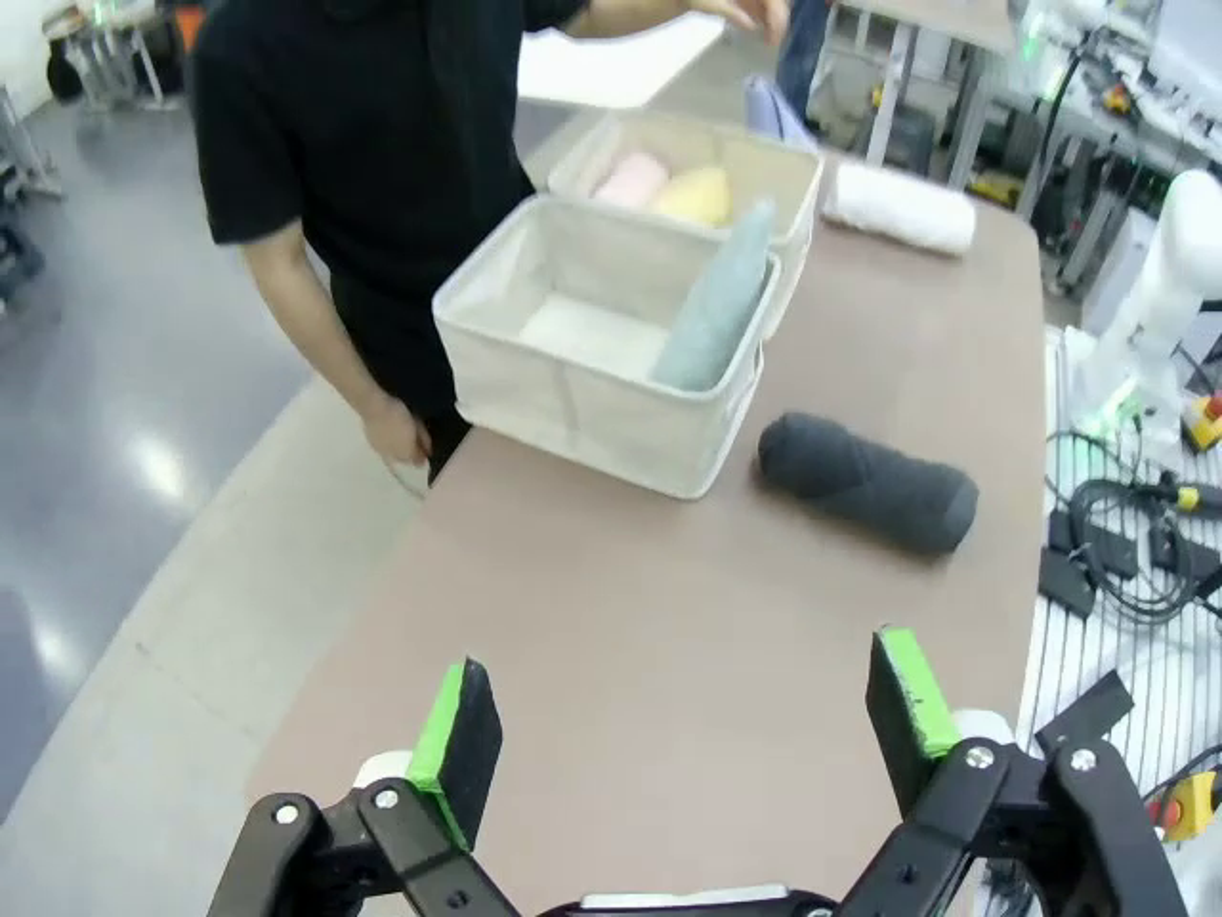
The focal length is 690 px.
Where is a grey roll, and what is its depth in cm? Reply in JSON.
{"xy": [871, 486], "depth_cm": 58.4}
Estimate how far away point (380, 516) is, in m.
1.67
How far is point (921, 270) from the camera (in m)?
0.86
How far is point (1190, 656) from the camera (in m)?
0.66
